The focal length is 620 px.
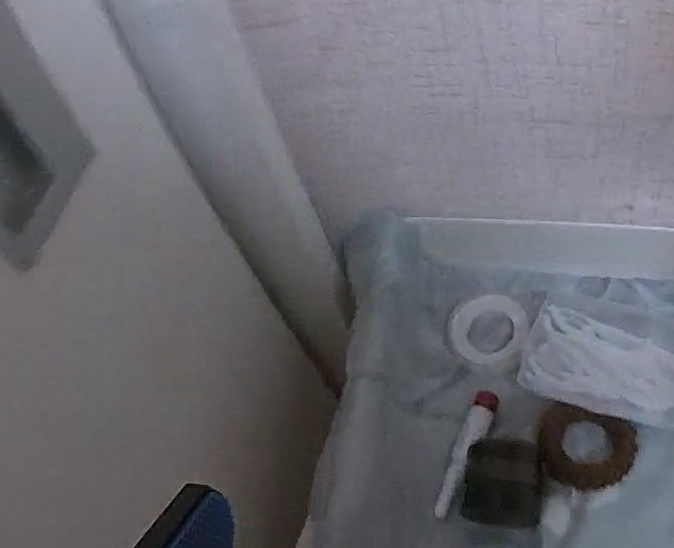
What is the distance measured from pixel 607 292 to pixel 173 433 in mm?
217

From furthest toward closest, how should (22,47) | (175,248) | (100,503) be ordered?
1. (175,248)
2. (100,503)
3. (22,47)

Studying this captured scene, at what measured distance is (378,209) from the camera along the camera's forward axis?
316mm

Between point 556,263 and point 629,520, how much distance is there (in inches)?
5.34

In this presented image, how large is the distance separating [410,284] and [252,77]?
0.132m

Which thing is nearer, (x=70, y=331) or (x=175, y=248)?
(x=70, y=331)

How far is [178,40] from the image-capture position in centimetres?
21.6

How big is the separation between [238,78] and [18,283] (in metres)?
0.123

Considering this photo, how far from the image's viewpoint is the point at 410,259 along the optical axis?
326 millimetres

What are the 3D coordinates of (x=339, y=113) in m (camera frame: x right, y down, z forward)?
(-0.001, -0.070, 0.272)

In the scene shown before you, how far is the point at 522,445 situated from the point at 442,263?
0.357ft

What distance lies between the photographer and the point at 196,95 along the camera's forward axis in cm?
23.6

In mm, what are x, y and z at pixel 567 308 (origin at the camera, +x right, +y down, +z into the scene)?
(113, 16, 296)

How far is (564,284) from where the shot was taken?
303mm

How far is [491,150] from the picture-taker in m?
0.270

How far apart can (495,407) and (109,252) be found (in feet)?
0.590

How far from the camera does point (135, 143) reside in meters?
0.231

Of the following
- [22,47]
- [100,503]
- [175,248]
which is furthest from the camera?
[175,248]

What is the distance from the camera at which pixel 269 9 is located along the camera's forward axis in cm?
23.4

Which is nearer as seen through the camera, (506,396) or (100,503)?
(100,503)

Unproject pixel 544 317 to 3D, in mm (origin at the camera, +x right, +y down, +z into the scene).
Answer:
(100, 21, 295)

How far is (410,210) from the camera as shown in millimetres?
312
